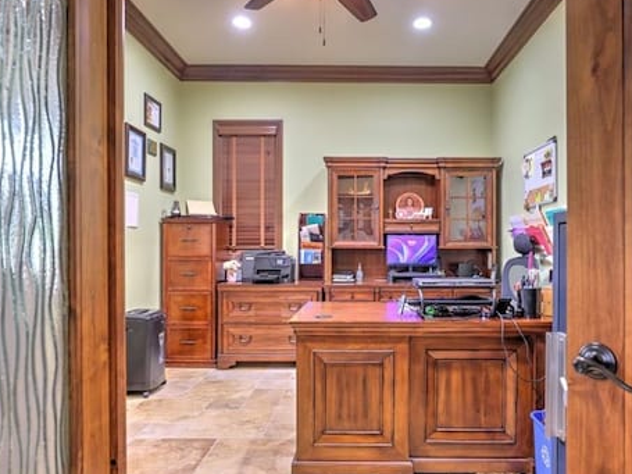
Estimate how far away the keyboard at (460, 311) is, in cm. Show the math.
Edge pixels: (422, 310), (490, 311)
Physical size ≈ 37.4 cm
Size in the image = √((490 - 422)² + (311 - 310)²) = 68 px
Focal length ≈ 450 px
Depth = focal length × physical size / size in the image = 450 × 37.4 / 68 = 247.5 cm
